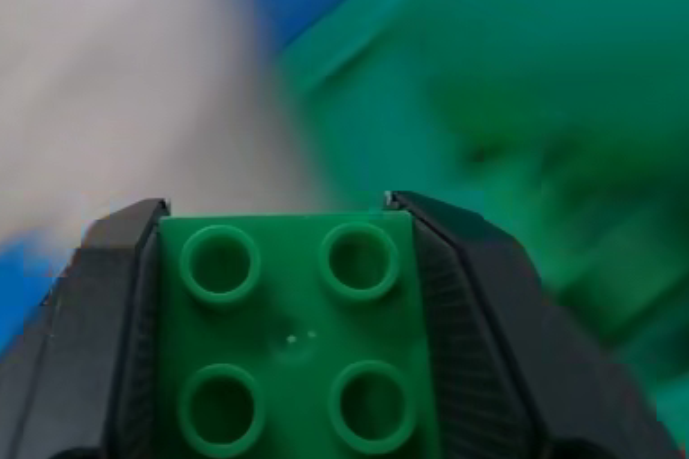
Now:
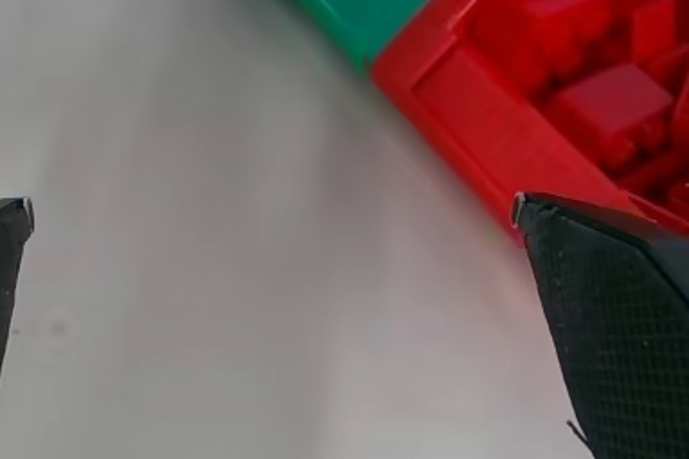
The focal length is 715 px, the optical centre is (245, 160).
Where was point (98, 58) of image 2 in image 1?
hidden
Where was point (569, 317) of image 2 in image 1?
on the gripper
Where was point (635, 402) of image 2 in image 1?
on the gripper
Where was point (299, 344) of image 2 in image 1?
out of view
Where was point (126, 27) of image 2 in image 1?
hidden
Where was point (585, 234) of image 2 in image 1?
on the gripper
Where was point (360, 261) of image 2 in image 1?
out of view
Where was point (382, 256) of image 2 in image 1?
out of view
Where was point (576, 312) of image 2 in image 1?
on the gripper
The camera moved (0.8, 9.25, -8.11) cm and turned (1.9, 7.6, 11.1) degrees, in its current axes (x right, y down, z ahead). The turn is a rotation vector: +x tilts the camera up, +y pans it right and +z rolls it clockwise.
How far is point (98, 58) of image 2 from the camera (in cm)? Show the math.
In image 1: hidden, so can't triangulate
Depth by eye ≈ 25.2 cm
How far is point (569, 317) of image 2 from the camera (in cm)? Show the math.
In image 1: it moves with the camera, so can't triangulate
Depth by eye ≈ 8.8 cm
